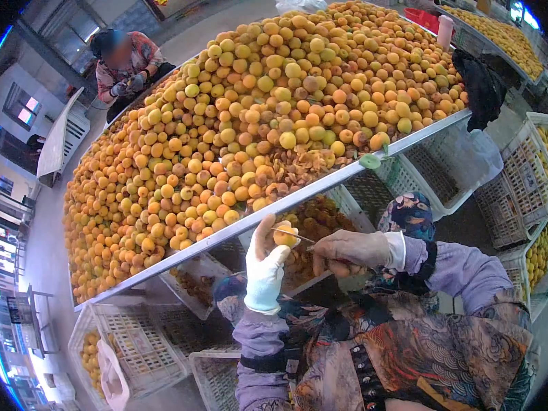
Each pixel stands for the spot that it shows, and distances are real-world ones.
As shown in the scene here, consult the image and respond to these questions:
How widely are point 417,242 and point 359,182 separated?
25.89 inches

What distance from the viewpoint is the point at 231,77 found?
21.90 inches

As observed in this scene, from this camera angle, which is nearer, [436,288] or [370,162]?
[436,288]

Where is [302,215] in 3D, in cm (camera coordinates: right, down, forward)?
(11.0, 3.9, 80.2)

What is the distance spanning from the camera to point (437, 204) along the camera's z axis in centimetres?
53.2

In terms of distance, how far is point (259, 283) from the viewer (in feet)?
1.067

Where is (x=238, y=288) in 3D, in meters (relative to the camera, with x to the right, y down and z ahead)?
(-0.074, 0.174, 0.415)

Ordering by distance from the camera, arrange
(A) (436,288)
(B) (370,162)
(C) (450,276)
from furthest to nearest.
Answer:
(B) (370,162), (A) (436,288), (C) (450,276)

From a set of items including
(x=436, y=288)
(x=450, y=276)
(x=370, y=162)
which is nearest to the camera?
(x=450, y=276)

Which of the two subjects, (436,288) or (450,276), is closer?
(450,276)

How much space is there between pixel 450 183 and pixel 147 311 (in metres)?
1.439

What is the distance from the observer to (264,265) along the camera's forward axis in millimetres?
335

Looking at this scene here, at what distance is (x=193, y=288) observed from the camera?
0.912 meters

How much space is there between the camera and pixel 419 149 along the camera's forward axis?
2.751 ft

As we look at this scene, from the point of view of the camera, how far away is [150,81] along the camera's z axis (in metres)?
0.900

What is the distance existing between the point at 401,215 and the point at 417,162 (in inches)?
26.49

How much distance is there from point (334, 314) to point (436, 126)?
54.5 cm

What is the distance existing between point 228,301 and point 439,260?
40.5cm

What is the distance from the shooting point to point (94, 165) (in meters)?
0.612

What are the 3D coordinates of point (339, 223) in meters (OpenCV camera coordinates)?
(0.232, 0.064, 0.721)

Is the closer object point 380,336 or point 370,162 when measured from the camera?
point 380,336

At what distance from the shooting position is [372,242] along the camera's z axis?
0.958 feet

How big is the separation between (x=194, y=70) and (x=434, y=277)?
79.8cm
